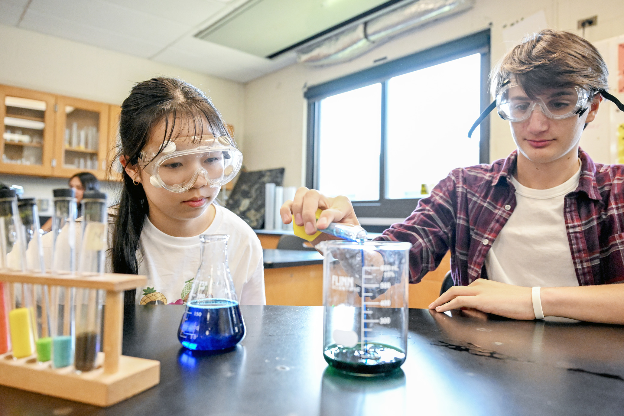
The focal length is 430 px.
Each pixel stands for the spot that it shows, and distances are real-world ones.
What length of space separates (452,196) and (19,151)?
4.08m

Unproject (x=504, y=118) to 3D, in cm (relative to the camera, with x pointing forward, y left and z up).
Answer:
(129, -59, 28)

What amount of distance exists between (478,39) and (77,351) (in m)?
3.22

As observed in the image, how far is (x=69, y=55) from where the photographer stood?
435 cm

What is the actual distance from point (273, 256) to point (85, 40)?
3.54 meters

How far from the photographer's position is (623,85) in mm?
2215

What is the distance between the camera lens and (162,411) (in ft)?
1.39

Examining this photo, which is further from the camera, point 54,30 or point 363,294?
point 54,30

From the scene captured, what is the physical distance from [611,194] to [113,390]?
1270 millimetres

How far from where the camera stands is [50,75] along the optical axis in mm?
4247

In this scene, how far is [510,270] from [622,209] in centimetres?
34

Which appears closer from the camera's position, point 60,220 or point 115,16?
point 60,220

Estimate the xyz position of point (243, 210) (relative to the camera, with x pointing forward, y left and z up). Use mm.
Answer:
(5008, 792, -29)

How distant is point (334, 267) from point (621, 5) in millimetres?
2664

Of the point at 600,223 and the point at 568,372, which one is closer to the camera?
the point at 568,372

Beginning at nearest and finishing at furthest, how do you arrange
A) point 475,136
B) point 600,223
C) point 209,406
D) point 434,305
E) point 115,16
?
point 209,406 → point 434,305 → point 600,223 → point 475,136 → point 115,16

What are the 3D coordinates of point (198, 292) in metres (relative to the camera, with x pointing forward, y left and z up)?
(0.65, 0.17, -0.13)

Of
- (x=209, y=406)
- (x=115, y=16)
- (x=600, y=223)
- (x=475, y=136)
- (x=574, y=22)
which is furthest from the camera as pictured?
(x=115, y=16)

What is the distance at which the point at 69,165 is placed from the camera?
13.7ft

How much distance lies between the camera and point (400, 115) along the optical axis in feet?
12.3

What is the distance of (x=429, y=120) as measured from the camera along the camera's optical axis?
138 inches

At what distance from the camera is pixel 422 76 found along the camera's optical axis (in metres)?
3.55

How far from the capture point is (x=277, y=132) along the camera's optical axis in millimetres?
5036
